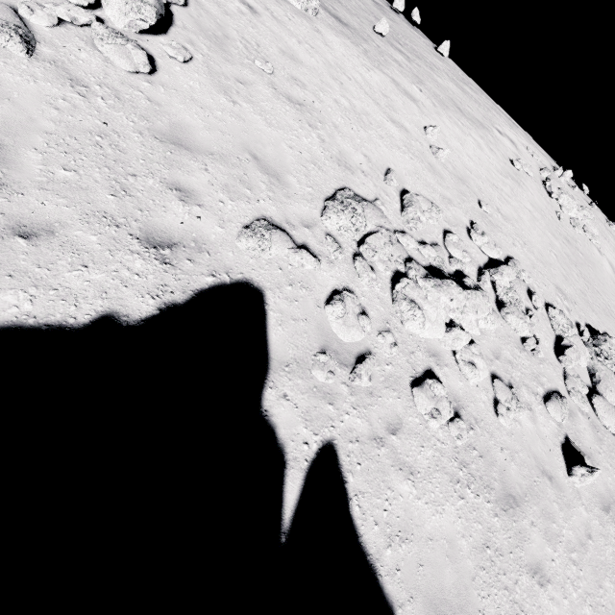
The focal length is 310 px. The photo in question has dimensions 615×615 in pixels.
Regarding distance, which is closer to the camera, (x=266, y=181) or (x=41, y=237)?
(x=41, y=237)

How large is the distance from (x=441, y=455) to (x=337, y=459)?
2.30 metres

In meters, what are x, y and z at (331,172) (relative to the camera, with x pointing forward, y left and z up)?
(7.57, -0.58, 3.33)

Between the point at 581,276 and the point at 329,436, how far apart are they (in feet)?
50.4

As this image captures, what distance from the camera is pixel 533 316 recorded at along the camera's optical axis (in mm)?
9422

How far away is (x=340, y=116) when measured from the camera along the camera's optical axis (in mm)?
9102

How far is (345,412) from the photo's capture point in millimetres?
4887

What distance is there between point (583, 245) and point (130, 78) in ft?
67.1

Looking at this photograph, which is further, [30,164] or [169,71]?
[169,71]

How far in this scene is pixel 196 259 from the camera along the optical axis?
15.3 ft

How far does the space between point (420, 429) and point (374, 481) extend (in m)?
1.44

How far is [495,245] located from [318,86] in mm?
7426

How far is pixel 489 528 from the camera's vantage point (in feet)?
17.9

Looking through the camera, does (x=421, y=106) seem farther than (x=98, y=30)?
Yes

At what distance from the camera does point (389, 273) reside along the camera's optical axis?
22.4 feet

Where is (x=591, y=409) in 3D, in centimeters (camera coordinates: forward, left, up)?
(930, -859, -310)

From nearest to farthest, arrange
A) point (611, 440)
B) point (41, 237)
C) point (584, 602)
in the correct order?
point (41, 237), point (584, 602), point (611, 440)

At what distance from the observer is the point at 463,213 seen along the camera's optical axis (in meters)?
10.4

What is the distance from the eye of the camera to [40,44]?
4.91 meters

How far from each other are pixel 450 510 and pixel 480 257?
739 centimetres

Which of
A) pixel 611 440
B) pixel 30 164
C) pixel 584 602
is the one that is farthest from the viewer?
pixel 611 440

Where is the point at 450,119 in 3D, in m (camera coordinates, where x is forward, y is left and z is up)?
(13.78, -6.40, 8.42)

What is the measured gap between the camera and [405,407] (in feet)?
18.3
